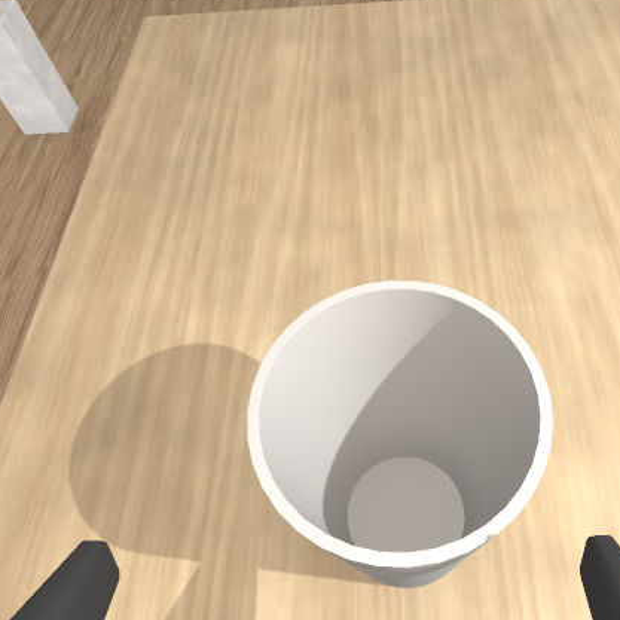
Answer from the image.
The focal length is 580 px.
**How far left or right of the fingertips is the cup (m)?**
0.014 right

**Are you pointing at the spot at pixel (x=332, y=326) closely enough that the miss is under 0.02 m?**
Yes.

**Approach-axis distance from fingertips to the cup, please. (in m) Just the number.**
0.099

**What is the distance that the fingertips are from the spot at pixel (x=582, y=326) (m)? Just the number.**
0.207

